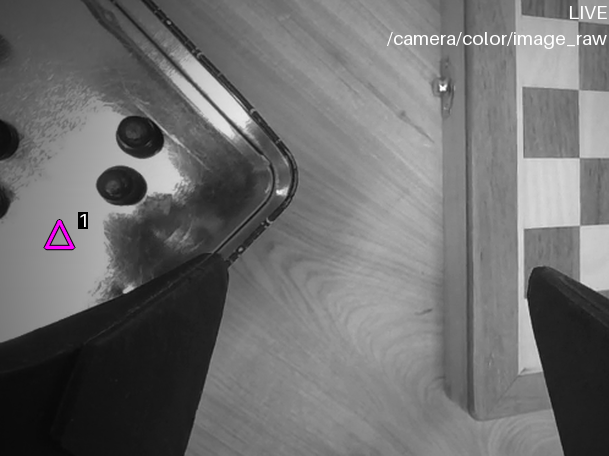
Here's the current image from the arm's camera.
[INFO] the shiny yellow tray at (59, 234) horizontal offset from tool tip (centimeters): left by 12
